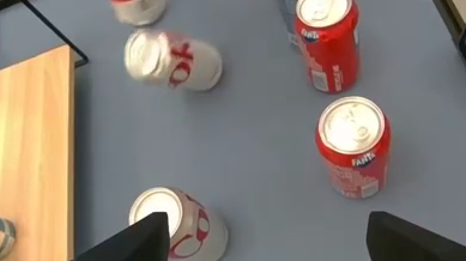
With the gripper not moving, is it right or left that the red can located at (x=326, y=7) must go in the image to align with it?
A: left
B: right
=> A
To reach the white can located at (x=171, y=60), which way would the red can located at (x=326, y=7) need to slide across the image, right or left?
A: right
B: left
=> B
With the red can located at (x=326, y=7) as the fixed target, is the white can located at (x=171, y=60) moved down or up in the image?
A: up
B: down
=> A
